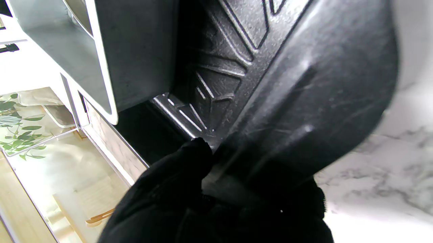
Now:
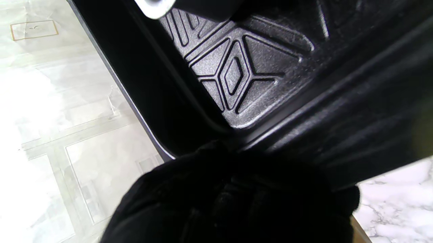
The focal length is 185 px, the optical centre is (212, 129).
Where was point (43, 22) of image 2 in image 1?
out of view
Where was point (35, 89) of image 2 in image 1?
out of view
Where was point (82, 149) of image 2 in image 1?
out of view
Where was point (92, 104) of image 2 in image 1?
out of view
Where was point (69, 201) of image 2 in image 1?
out of view
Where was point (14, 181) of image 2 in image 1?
out of view
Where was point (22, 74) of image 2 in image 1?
out of view
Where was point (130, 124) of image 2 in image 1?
out of view
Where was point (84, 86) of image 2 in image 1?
out of view
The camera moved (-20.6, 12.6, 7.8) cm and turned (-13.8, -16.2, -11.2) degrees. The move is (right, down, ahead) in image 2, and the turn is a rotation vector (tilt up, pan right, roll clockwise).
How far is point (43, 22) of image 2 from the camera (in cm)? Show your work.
Same point in image 1: out of view, so can't triangulate
Estimated depth ≈ 64.4 cm
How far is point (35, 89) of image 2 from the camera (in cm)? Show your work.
Same point in image 1: out of view, so can't triangulate
Estimated depth ≈ 53.4 cm
